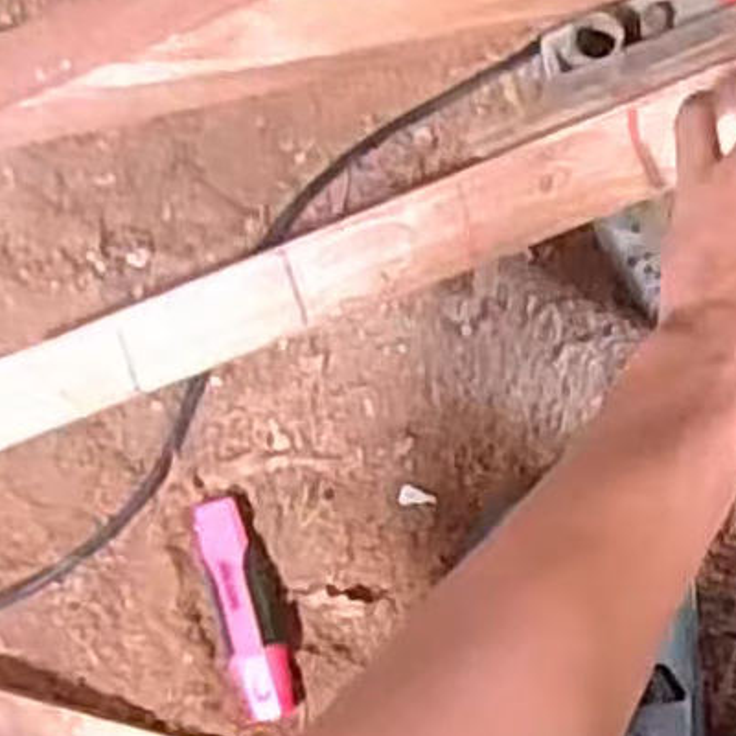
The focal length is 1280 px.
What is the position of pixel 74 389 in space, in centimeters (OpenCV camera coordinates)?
(-12.6, 1.0, 57.6)

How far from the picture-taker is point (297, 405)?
1.981 feet

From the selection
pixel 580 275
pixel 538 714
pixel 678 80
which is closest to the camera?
pixel 538 714

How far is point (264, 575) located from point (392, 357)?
0.385 feet

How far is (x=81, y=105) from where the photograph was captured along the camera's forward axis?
60.6 centimetres

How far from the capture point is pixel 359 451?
1.947 ft

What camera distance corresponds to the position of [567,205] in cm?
51.6

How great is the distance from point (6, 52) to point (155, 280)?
0.385 ft

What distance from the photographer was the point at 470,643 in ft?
0.995

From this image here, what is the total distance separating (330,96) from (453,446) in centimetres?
16.9

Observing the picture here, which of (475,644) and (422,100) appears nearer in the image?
(475,644)

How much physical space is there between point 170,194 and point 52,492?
0.503 feet

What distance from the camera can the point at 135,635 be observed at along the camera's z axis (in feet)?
2.056

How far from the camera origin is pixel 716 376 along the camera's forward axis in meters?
0.368

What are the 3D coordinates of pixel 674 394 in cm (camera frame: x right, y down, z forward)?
(8.9, 0.8, 36.4)

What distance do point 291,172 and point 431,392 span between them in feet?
0.400

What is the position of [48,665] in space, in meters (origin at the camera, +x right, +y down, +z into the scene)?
(-0.153, 0.144, 0.637)

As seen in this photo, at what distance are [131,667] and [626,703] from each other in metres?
0.359

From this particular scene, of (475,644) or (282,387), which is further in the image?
(282,387)

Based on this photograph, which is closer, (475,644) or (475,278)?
(475,644)

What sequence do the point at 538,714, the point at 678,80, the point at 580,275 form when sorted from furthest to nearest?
the point at 580,275, the point at 678,80, the point at 538,714

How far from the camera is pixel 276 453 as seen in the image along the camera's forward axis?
0.604 meters

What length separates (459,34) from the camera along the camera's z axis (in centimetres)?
57.8
